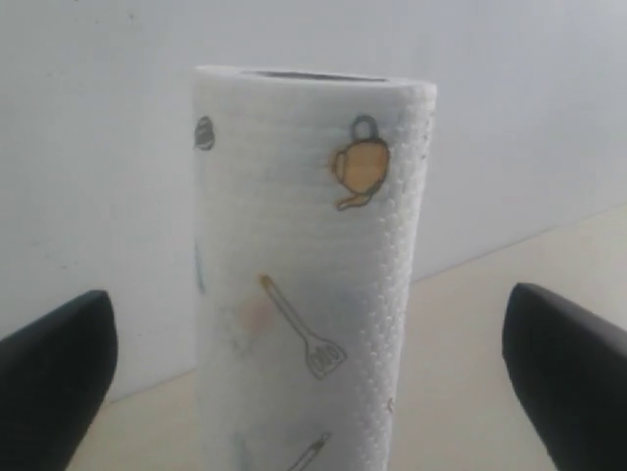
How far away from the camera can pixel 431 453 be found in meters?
0.328

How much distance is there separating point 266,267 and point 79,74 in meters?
0.202

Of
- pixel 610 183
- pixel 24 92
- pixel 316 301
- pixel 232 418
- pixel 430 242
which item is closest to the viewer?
pixel 316 301

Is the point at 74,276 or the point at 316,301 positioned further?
the point at 74,276

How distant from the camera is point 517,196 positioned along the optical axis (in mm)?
653

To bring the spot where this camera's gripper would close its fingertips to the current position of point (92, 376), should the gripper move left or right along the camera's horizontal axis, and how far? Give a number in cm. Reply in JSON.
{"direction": "left", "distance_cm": 5.0}

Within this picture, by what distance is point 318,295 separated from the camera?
0.146 m

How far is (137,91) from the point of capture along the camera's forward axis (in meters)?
0.300

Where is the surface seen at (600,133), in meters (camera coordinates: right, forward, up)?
(0.443, 0.749, 0.122)

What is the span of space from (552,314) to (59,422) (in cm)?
10.2

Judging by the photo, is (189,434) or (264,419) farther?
(189,434)

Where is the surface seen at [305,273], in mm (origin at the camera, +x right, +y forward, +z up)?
(-2, 144, -18)

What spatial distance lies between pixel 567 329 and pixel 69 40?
0.917ft

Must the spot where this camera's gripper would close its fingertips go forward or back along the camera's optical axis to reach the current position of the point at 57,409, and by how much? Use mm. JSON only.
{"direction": "back", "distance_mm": 25}

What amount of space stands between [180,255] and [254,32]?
0.167 metres

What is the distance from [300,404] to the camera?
0.525ft

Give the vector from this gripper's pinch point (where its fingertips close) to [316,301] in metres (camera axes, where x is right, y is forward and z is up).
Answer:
(0.000, 0.028, 0.005)

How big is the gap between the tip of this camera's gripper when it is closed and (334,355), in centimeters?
3.9

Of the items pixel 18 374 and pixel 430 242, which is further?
pixel 430 242

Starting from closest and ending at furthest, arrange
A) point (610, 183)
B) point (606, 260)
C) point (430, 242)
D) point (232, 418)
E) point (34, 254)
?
point (232, 418) → point (34, 254) → point (430, 242) → point (606, 260) → point (610, 183)

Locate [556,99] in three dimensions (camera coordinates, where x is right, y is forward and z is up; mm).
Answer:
(318, 632, 148)

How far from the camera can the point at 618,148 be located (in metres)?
0.815

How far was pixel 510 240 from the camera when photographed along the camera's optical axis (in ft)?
2.239

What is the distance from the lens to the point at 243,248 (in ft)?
0.482

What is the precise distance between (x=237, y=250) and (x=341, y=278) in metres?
0.033

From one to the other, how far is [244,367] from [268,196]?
6.1cm

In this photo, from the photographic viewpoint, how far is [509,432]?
1.157 feet
